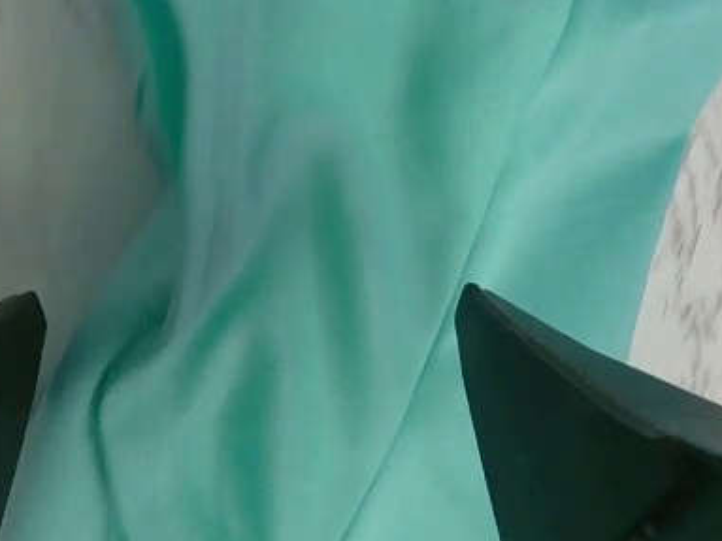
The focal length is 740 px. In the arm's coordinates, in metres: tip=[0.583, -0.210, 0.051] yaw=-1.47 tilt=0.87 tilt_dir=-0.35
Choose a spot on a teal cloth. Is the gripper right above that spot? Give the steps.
Teal cloth: at (425, 76)
Where the gripper would land: (231, 298)
Offset right in the picture: about 0.053 m
Offset up in the picture: about 0.048 m
Picture right, in the arm's axes = (cos(yaw), sin(yaw)) = (cos(-1.47), sin(-1.47)) = (0.101, -0.995)
Picture up, in the arm's axes = (-sin(yaw), cos(yaw)) = (0.995, 0.101)
Move = offset right * picture right + offset up * picture up = 0.053 * (0.101, -0.995) + 0.048 * (0.995, 0.101) = (0.053, -0.048) m
Target = tip + move = (0.583, -0.210) + (0.053, -0.048) = (0.636, -0.258) m
Length of the move = sqrt(0.053^2 + (-0.048)^2) = 0.072 m
Lined up (within 0.02 m)? 0.072 >= 0.02, so no
